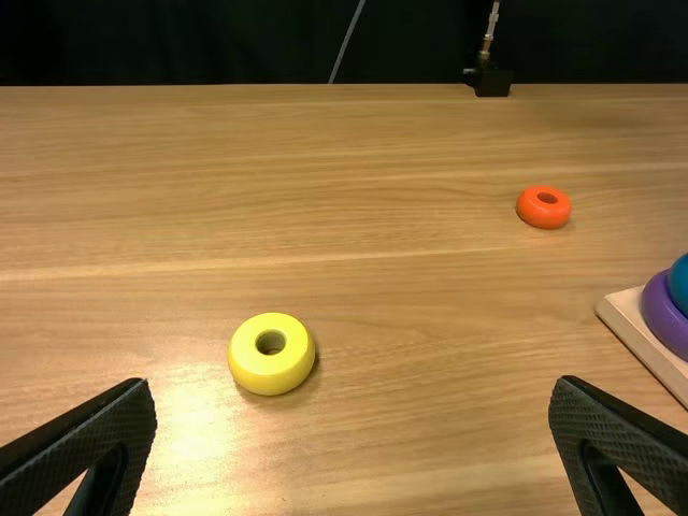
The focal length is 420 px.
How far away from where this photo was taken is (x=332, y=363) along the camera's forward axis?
0.805 ft

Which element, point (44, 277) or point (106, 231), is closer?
point (44, 277)

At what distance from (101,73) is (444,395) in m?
0.570

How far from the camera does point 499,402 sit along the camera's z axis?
0.231 m

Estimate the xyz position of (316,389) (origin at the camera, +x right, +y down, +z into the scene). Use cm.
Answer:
(-1.7, 7.4, 23.3)

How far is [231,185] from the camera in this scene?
0.380 meters

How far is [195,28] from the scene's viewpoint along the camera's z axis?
51.7cm

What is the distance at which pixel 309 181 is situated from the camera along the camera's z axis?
1.282ft

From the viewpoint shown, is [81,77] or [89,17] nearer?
[89,17]

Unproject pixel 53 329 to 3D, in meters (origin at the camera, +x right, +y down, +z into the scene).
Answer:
(-0.180, 0.045, 0.255)

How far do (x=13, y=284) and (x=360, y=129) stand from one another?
0.348m

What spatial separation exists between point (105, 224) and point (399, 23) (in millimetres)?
439

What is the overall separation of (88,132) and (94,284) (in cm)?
24.3

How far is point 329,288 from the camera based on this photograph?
29.1 cm

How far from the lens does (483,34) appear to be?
0.567 metres

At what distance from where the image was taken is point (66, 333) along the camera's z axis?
0.831 ft

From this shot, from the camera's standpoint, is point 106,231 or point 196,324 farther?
point 106,231
